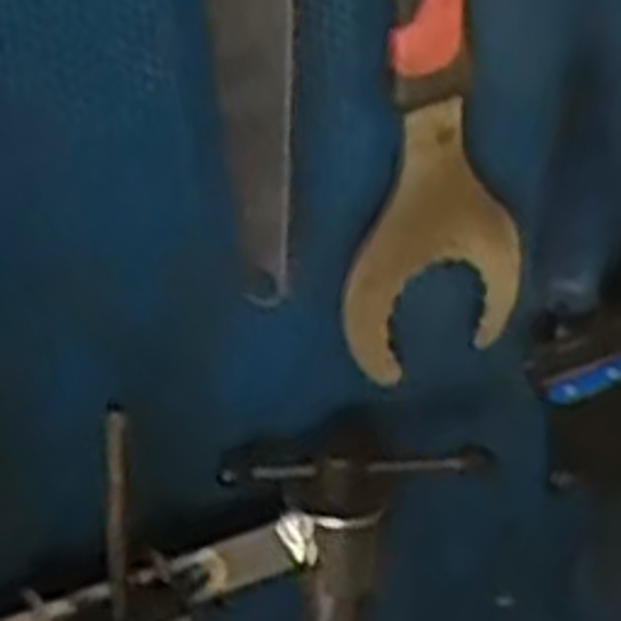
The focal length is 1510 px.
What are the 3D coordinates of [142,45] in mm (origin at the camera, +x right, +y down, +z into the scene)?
(-52, -82, 473)

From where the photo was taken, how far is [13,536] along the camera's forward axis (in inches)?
19.96

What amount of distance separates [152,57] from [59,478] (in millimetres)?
145

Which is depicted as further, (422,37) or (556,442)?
(556,442)

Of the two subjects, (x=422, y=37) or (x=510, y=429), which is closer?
(x=422, y=37)

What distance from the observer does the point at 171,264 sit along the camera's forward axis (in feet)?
1.65

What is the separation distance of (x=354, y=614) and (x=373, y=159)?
176 mm

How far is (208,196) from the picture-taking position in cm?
48.9

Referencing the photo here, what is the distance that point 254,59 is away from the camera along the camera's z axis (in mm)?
460

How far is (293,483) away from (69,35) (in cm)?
17.1

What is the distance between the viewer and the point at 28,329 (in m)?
0.51

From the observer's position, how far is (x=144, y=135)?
48.4 cm

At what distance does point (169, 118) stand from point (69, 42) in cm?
3.8

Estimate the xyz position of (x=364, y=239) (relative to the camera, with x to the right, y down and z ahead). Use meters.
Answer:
(0.019, -0.024, 0.523)

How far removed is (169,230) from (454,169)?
4.00 inches

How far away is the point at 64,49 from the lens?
47.9 cm

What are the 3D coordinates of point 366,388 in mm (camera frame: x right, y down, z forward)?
(20, 28, 539)

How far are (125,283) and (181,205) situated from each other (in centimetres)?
3.5

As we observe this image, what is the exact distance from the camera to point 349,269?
525 mm

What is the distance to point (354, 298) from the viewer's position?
530 mm

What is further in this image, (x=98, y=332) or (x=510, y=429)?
(x=510, y=429)
